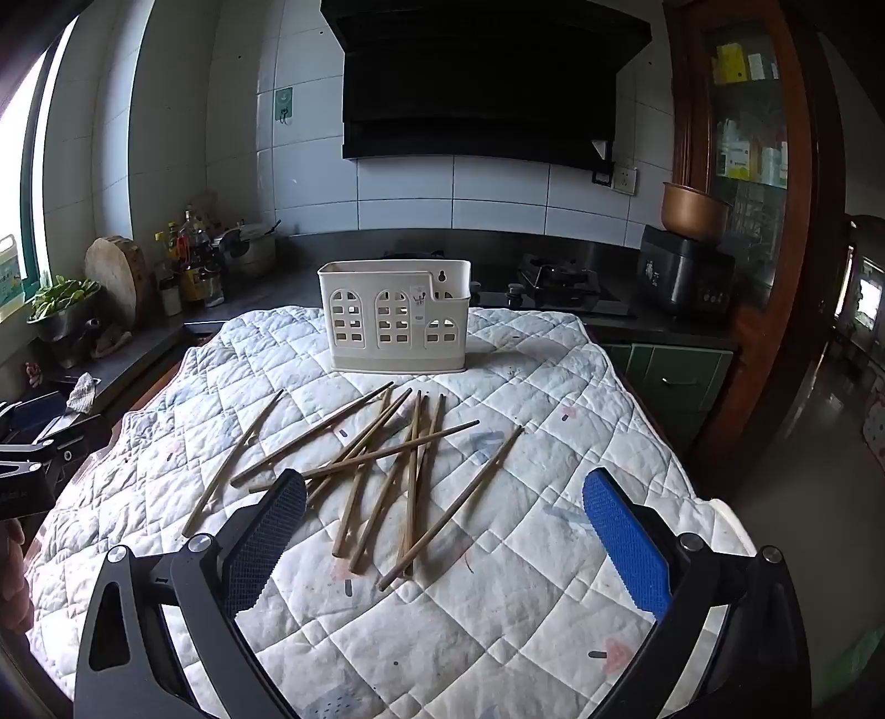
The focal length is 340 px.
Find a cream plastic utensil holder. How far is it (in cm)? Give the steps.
Position in the image: (394, 316)
Edges: (325, 316), (467, 316)
Apparent span = 467 − 325 = 142 px
True span ≈ 18.9 cm
Distance = focal length × true span / apparent span = 340 × 18.9 / 142 = 45.3 cm
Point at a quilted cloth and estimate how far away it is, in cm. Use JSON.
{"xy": [518, 618], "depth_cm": 19.2}
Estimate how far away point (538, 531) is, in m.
0.258
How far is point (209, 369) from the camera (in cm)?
47.4
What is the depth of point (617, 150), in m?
0.913
